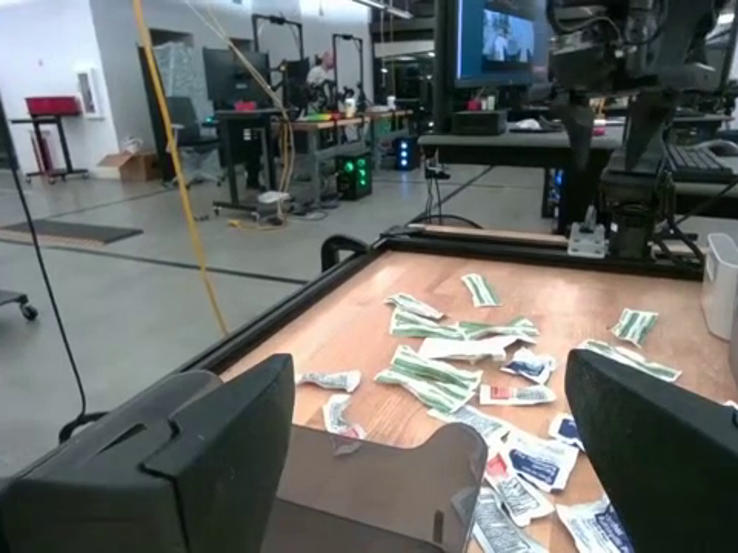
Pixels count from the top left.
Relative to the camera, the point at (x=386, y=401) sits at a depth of 0.4m.
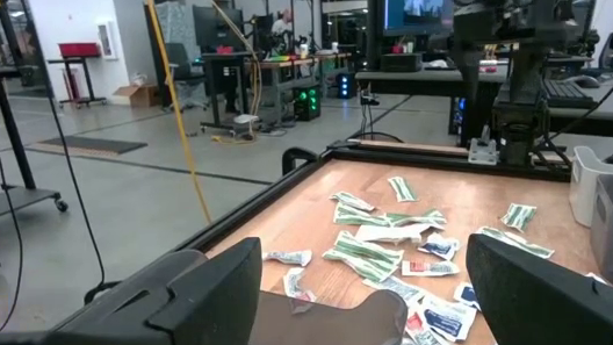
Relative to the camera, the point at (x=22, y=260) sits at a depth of 2.0m.
